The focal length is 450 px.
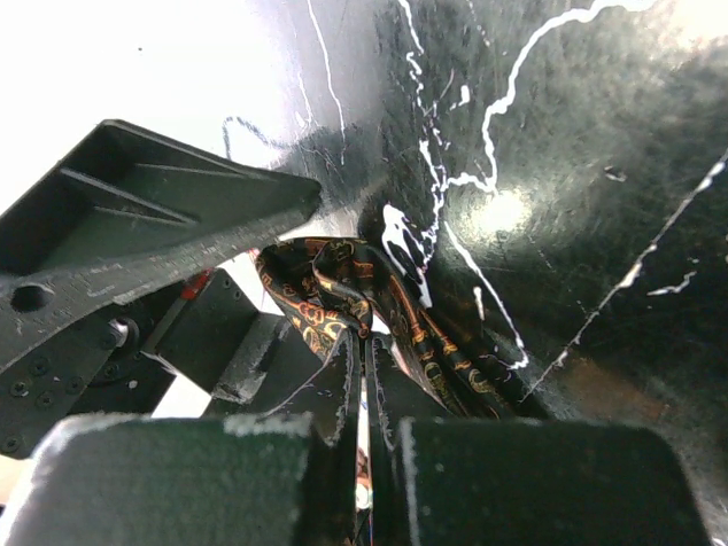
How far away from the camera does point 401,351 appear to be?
14.9 centimetres

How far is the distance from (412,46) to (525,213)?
0.035m

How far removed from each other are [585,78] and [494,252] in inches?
1.68

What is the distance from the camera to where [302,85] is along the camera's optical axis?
0.445 ft

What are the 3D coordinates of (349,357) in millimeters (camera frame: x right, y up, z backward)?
(-4, -21, -112)

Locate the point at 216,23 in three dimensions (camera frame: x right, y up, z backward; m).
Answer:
(-0.060, 0.102, -0.184)

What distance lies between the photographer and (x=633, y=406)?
3.04 inches

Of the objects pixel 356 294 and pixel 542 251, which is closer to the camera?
pixel 542 251

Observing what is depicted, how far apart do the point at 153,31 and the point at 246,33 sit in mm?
270

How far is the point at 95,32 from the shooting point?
22.90 inches

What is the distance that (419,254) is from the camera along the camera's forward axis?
0.413ft

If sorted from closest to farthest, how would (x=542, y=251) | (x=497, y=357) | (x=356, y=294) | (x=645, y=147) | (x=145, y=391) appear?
1. (x=645, y=147)
2. (x=542, y=251)
3. (x=497, y=357)
4. (x=356, y=294)
5. (x=145, y=391)

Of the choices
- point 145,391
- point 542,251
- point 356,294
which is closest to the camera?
point 542,251

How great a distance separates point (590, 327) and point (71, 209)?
5.84 inches

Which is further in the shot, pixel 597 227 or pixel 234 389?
pixel 234 389

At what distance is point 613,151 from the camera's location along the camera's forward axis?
0.055 metres

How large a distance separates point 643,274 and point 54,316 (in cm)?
13.7

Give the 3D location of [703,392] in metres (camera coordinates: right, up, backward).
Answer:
(0.048, -0.017, -0.062)

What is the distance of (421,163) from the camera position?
0.322ft

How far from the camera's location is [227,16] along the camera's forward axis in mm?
165

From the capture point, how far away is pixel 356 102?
11.0 centimetres

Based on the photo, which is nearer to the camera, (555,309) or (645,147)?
(645,147)

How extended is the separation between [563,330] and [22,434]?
0.164 metres
